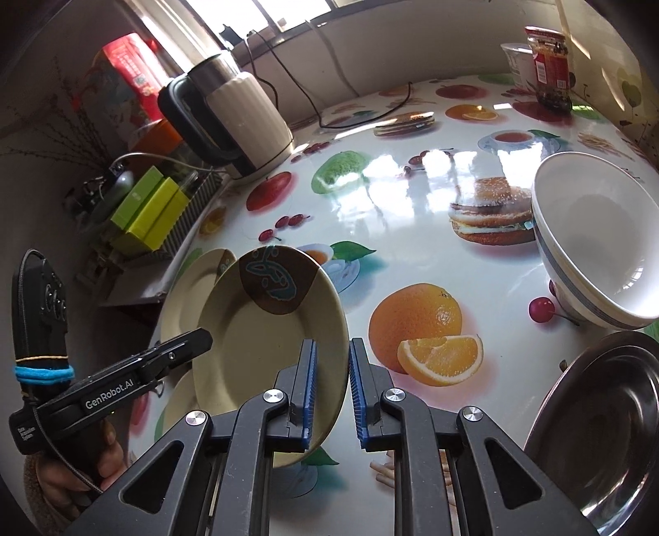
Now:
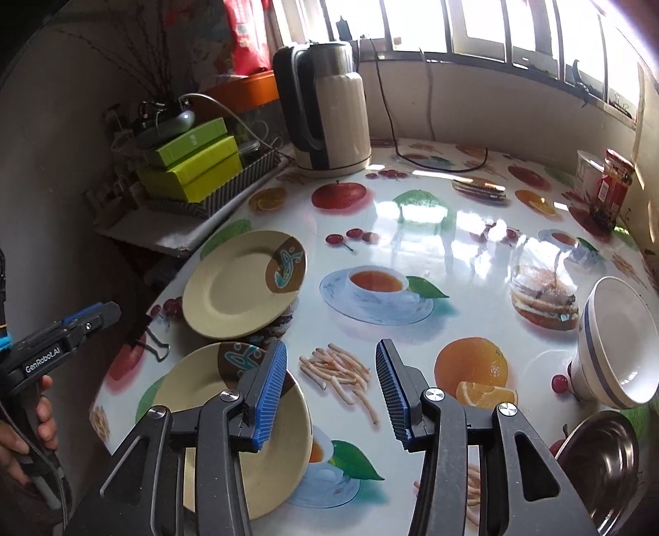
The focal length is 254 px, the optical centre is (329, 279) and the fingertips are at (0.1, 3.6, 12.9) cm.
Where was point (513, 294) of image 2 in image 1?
[454, 220]
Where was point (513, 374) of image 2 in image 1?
[469, 315]
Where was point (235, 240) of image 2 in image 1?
[188, 271]
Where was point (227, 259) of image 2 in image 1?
[185, 290]
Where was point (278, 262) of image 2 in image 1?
[220, 277]
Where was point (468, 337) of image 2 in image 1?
[404, 287]
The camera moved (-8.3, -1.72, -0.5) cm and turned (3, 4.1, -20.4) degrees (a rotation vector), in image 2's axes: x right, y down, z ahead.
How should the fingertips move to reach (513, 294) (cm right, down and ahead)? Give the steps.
In image 1: (454, 220)
Lens distortion: too large to triangulate
Depth ≈ 20.3 cm
Right of the camera ≈ 18.4 cm
Down from the camera ≈ 1.5 cm
Offset = (right, down, depth) - fingertips = (18.4, 1.5, 20.3) - (0.1, 3.6, 12.9) = (18.3, -2.1, 7.4) cm
Between the fingers? no
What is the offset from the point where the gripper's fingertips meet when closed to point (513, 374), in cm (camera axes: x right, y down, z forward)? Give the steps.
In image 1: (469, 315)
Lens distortion: too large to triangulate
Depth ≈ 15.5 cm
Right of the camera ≈ 15.0 cm
Down from the camera ≈ 7.7 cm
Offset = (right, down, depth) - fingertips = (15.0, 7.7, 15.5) - (0.1, 3.6, 12.9) = (14.9, 4.1, 2.6) cm
Between the fingers? no
